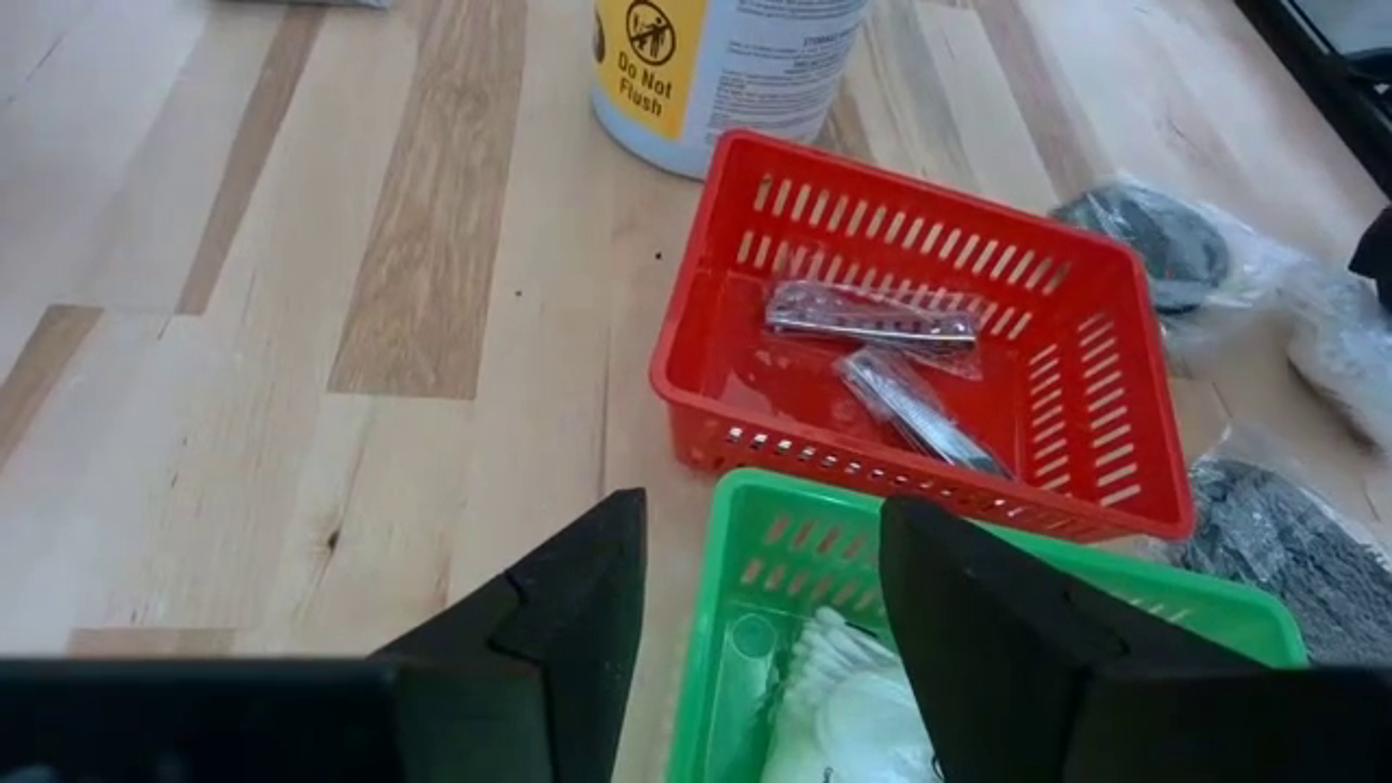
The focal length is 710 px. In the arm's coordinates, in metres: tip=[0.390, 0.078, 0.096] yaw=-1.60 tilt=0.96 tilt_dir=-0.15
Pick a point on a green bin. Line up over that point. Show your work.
Green bin: pixel (744, 583)
Where the gripper would land: (702, 614)
Error right in the image: about 0.020 m
Error up in the image: about 0.024 m
Image right, in the arm's axes = (cos(yaw), sin(yaw)) = (cos(-1.60), sin(-1.60)) = (-0.029, -1.000)
Image up, in the arm's axes = (-sin(yaw), cos(yaw)) = (1.000, -0.029)
Move = error right * image right + error up * image up = 0.020 * (-0.029, -1.000) + 0.024 * (1.000, -0.029) = (0.023, -0.021) m
Target = tip + move = (0.390, 0.078) + (0.023, -0.021) = (0.413, 0.057) m
Length of the move = sqrt(0.023^2 + (-0.021)^2) = 0.031 m
Lined up already (within 0.02 m)? 0.031 >= 0.02, so no
